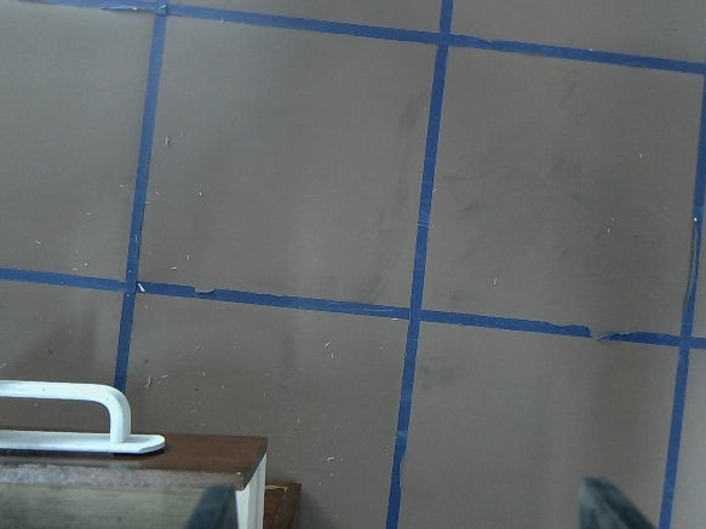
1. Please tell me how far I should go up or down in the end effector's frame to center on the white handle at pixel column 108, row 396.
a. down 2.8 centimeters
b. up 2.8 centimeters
a
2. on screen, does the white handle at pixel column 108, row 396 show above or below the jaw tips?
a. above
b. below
a
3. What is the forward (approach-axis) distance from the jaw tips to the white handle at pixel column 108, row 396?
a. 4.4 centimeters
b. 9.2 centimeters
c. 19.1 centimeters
c
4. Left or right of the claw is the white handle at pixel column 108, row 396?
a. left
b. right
a
